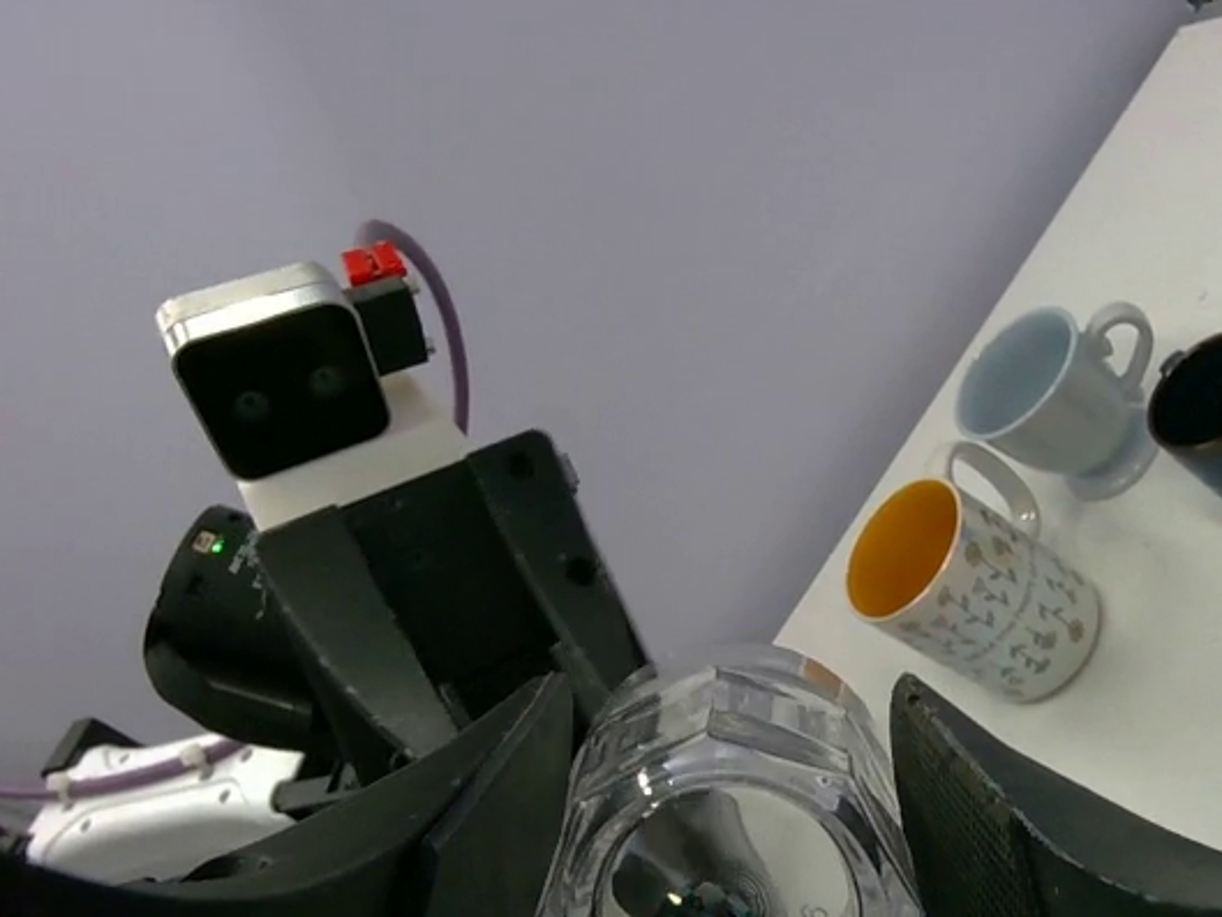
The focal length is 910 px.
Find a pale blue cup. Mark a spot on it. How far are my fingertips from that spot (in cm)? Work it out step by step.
Where the fingertips would meet: at (728, 678), depth ≈ 14.9 cm
Pale blue cup: at (1045, 398), depth ≈ 48.0 cm
Forward = object depth - fingertip depth = 48.0 - 14.9 = 33.1 cm
Right of the fingertips ≈ 16.5 cm
Down from the fingertips ≈ -10.8 cm
Distance = sqrt(forward^2 + right^2 + down^2) = sqrt(33.1^2 + 16.5^2 + (-10.8)^2) = 38.5 cm
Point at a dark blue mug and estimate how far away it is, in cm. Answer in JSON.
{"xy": [1213, 409], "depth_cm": 43.7}
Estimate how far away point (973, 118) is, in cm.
72.5
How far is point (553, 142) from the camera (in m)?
0.644
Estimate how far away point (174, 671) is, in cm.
30.5
